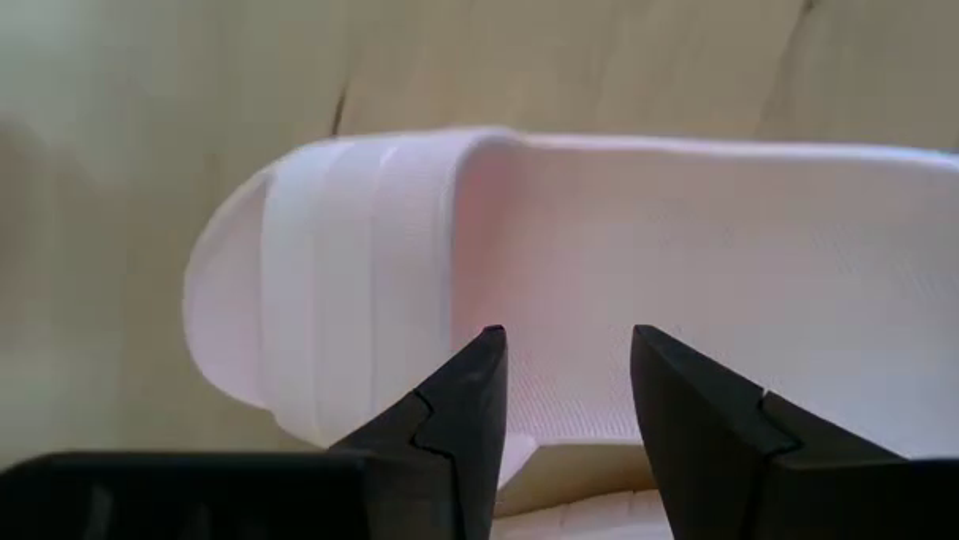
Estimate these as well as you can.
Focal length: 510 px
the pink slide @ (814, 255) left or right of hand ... right
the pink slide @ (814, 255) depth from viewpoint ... 6 in
